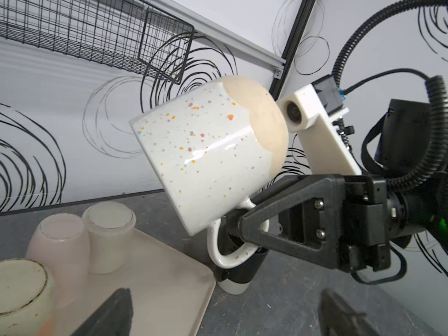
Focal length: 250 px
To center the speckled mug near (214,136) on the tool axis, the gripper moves 0.01m to the left and 0.03m up.
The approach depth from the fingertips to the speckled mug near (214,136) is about 0.08m.
